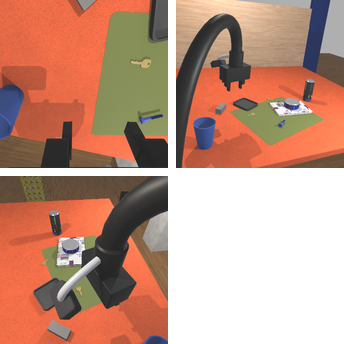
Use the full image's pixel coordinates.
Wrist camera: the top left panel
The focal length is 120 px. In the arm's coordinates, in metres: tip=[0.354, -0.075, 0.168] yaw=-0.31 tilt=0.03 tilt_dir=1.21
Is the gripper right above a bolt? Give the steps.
Bolt: pixel (149, 118)
Spot straight below the gripper: (85, 66)
Offset right in the image ≈ 0.180 m
Offset up in the image ≈ -0.138 m
Image right, in the arm's axes = (cos(yaw), sin(yaw)) = (cos(-0.31), sin(-0.31)) = (0.952, -0.305)
Image up, in the arm's axes = (-sin(yaw), cos(yaw)) = (0.305, 0.952)
Move = offset right × image right + offset up × image up = 0.180 × (0.952, -0.305) + (-0.138) × (0.305, 0.952) = (0.129, -0.186) m
New position = tip + move = (0.354, -0.075) + (0.129, -0.186) = (0.483, -0.261) m
Distance to move = √(0.129² + (-0.186)²) = 0.226 m
Lined up (within 0.02 m)? 0.226 ≥ 0.02, so no
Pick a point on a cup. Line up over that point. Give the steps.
Cup: pixel (2, 106)
Spot straight below the gripper: (85, 66)
Offset right in the image ≈ -0.148 m
Offset up in the image ≈ -0.043 m
Image right, in the arm's axes = (cos(yaw), sin(yaw)) = (cos(-0.31), sin(-0.31)) = (0.952, -0.305)
Image up, in the arm's axes = (-sin(yaw), cos(yaw)) = (0.305, 0.952)
Move = offset right × image right + offset up × image up = -0.148 × (0.952, -0.305) + (-0.043) × (0.305, 0.952) = (-0.154, 0.004) m
New position = tip + move = (0.354, -0.075) + (-0.154, 0.004) = (0.200, -0.071) m
Distance to move = √((-0.154)² + 0.004²) = 0.154 m
Lined up before the move (within 0.02 m)? 0.154 ≥ 0.02, so no
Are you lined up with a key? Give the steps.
Key: pixel (143, 63)
Spot straight below the gripper: (85, 66)
Offset right in the image ≈ 0.119 m
Offset up in the image ≈ 0.009 m
Image right, in the arm's axes = (cos(yaw), sin(yaw)) = (cos(-0.31), sin(-0.31)) = (0.952, -0.305)
Image up, in the arm's axes = (-sin(yaw), cos(yaw)) = (0.305, 0.952)
Move = offset right × image right + offset up × image up = 0.119 × (0.952, -0.305) + 0.009 × (0.305, 0.952) = (0.116, -0.028) m
New position = tip + move = (0.354, -0.075) + (0.116, -0.028) = (0.470, -0.103) m
Distance to move = √(0.116² + (-0.028)²) = 0.119 m
Lined up (within 0.02 m)? 0.119 ≥ 0.02, so no
